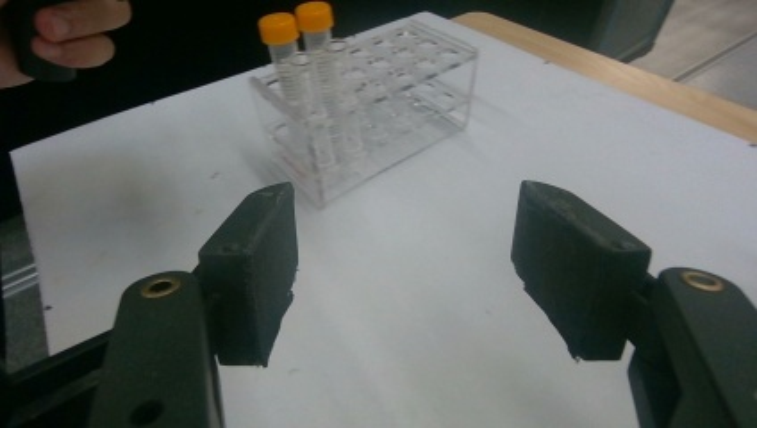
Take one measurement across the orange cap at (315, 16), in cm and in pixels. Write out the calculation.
True span: about 2.1 cm
Endpoints: (297, 16), (332, 16)
Span in pixels = 332 - 297 = 35 px
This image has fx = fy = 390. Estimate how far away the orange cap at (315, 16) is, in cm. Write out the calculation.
Distance = focal length * true span / span in pixels = 390 * 2.1 / 35 = 23.4 cm
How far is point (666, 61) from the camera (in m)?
1.81
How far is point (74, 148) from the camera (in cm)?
34.5
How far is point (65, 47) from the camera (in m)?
0.21
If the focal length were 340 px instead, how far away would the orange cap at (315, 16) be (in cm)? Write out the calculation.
Distance = focal length * true span / span in pixels = 340 * 2.1 / 35 = 20.4 cm
